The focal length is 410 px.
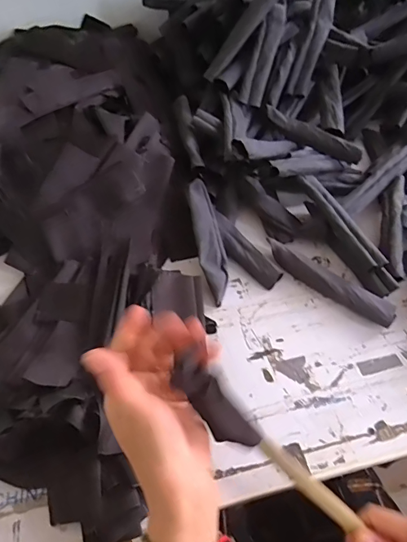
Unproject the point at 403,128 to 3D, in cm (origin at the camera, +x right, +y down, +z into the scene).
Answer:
(34.6, -24.6, 71.1)

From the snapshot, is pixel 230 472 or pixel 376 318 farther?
pixel 376 318

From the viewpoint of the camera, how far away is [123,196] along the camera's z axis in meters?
0.578

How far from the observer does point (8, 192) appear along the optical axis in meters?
0.564

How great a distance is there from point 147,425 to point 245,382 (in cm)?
18.8

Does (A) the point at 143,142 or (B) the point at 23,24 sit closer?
(A) the point at 143,142

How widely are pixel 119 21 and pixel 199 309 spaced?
683mm

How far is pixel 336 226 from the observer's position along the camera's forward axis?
0.560m

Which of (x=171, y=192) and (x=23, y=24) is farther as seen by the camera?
(x=23, y=24)

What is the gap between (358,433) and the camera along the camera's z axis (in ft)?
1.413

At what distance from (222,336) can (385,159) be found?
39.7 cm

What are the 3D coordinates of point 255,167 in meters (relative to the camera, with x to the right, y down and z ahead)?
(0.081, -0.161, 0.643)

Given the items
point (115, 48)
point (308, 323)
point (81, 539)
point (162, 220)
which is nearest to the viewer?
point (81, 539)

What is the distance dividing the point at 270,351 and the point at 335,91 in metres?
0.486

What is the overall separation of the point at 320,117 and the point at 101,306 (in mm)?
480

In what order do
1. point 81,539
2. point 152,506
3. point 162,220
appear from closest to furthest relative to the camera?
point 152,506 → point 81,539 → point 162,220

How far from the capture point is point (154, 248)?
569 millimetres

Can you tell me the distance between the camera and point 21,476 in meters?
0.400

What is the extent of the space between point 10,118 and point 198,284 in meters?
0.383

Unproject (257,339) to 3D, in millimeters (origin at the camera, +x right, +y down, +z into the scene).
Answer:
(66, 83, 502)

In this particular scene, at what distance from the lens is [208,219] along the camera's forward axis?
0.573m

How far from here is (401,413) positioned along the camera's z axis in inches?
17.39

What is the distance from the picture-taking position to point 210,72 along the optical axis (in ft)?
2.239
